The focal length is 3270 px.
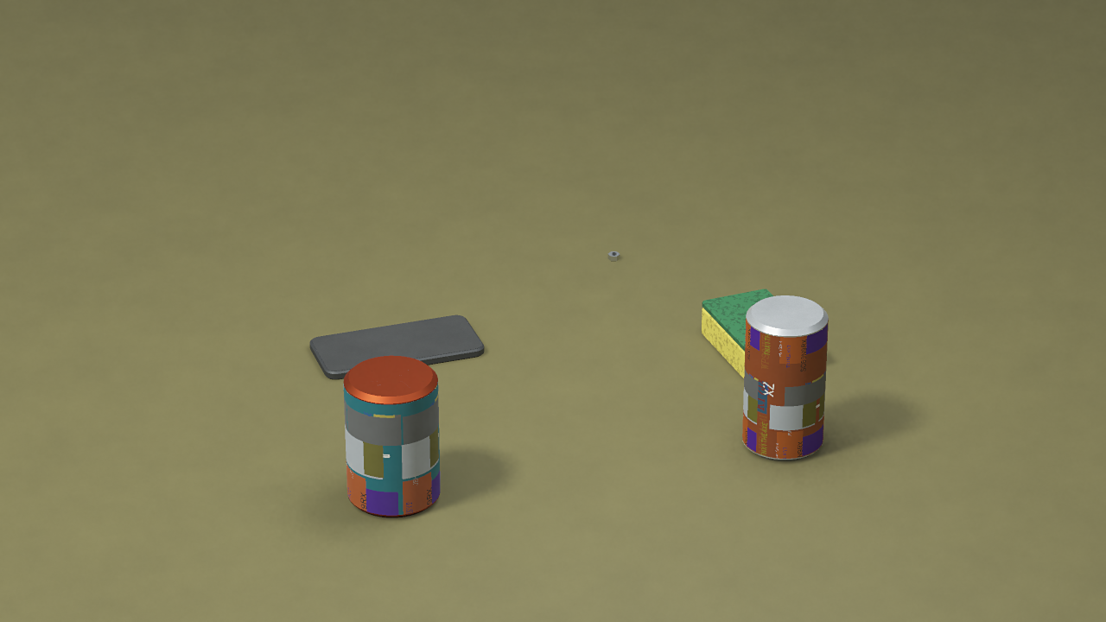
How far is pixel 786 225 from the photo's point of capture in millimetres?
3039

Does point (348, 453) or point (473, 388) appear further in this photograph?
point (473, 388)

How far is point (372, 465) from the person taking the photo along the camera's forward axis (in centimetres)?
255.9

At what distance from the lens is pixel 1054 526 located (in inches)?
101.22

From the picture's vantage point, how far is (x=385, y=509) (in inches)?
101.38

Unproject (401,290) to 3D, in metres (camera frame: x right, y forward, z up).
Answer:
(-0.136, 2.924, 0.018)

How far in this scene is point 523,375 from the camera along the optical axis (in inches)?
109.72

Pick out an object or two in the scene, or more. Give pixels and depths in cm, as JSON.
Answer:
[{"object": "can", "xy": [785, 377], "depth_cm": 261.8}]

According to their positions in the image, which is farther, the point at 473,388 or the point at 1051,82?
the point at 1051,82

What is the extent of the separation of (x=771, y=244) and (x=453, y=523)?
0.560 meters

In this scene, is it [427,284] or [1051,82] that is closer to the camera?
[427,284]

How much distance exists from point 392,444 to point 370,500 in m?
0.057

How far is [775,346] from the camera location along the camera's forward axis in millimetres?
2607

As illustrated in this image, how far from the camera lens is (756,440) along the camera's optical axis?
2656mm

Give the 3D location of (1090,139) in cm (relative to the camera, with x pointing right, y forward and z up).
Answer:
(52.7, 320.4, 16.8)

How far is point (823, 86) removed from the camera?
3.315 metres

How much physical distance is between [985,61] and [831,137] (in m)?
0.252

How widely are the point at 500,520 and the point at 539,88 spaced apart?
83.1cm
